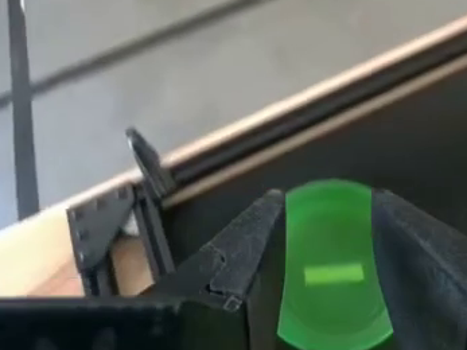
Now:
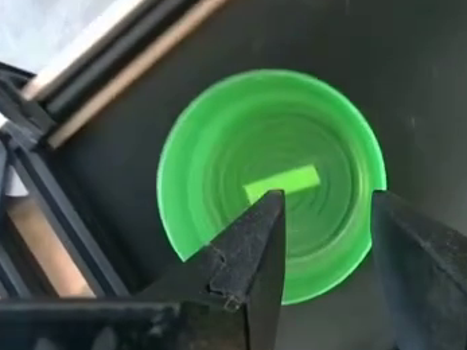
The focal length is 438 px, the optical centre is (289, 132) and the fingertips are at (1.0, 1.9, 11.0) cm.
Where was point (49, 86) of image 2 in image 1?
[183, 159]
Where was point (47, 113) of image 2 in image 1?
[173, 179]
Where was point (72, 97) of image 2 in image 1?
[195, 172]
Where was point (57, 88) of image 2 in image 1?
[189, 162]
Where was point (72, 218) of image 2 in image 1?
[165, 261]
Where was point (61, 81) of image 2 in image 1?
[194, 157]
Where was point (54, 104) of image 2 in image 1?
[181, 173]
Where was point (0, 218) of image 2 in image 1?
[108, 248]
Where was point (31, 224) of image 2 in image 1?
[128, 259]
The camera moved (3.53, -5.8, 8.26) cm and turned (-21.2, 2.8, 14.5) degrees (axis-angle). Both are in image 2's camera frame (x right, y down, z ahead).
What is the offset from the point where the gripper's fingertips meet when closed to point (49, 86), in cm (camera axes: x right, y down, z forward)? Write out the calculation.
Same point in image 1: (183, 159)
Lens distortion: small
Without the rotation = (183, 159) rotated by (21.2, -2.8, -14.5) degrees = (145, 24)
Parallax in x = 145 - 49 = 96 px
Pixels from centre = 145 - 289 = -144 px
Depth = (focal length * move right - pixels from centre * move ahead) / parallax = (438 * 3.53 - (-144) * 8.26) / 96 = (1546.14 - (-1189.44)) / 96 = 2735.58 / 96 = 28.5 cm
Right of the camera ≈ -15.8 cm
Down from the camera ≈ -3.0 cm
From the fingertips = (right, down, depth) - fingertips = (-15.8, -3.0, 28.5) - (1.0, 1.9, 11.0) = (-16.8, -4.9, 17.5) cm
Would closing now pinch that exact spot? no
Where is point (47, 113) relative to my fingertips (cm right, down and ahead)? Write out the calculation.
Same point in image 1: (173, 179)
Lens distortion: small
Without the rotation = (173, 179) rotated by (21.2, -2.8, -14.5) degrees = (143, 47)
Parallax in x = 143 - 47 = 96 px
Pixels from centre = 143 - 289 = -146 px
Depth = (focal length * move right - pixels from centre * move ahead) / parallax = (438 * 3.53 - (-146) * 8.26) / 96 = (1546.14 - (-1205.96)) / 96 = 2752.1 / 96 = 28.7 cm
Right of the camera = (x - centre x) * depth / focal length = (47 - 289) * 28.7 / 438 = -15.9 cm
Down from the camera = (y - centre y) * depth / focal length = (113 - 132) * 28.7 / 438 = -1.2 cm
From the fingertips = (right, down, depth) - fingertips = (-15.9, -1.2, 28.7) - (1.0, 1.9, 11.0) = (-16.9, -3.1, 17.7) cm
Would closing now pinch that exact spot? no
